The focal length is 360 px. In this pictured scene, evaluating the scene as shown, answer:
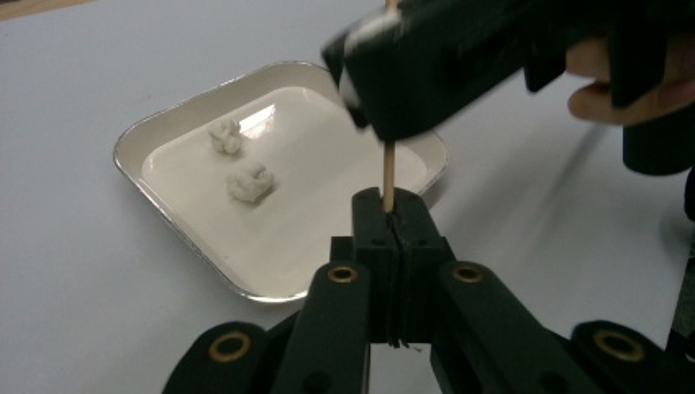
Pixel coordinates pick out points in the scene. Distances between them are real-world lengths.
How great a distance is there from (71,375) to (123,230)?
0.224 feet

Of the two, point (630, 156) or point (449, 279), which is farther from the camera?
point (630, 156)

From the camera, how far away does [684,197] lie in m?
0.229

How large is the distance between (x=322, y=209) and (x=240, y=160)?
0.062m

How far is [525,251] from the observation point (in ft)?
0.632

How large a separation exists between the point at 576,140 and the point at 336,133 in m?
0.177

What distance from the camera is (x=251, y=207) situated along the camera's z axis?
194 mm

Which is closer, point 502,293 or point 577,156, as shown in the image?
point 502,293

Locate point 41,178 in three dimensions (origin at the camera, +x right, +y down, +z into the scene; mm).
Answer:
(-172, -11, 198)

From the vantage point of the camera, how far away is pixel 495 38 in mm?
77

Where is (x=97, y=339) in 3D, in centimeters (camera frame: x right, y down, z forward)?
(-10.4, 5.9, 14.6)

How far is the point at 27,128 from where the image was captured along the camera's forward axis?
223 mm

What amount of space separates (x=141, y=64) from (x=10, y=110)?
0.089 m

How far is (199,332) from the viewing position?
0.151 meters

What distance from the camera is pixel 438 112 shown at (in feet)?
0.258

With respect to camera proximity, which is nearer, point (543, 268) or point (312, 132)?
point (543, 268)

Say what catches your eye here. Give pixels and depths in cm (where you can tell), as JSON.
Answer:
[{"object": "thin wooden skewer", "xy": [389, 176]}, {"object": "tray", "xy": [164, 115], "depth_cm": 21.5}]

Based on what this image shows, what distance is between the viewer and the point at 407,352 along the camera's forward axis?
15.4 centimetres
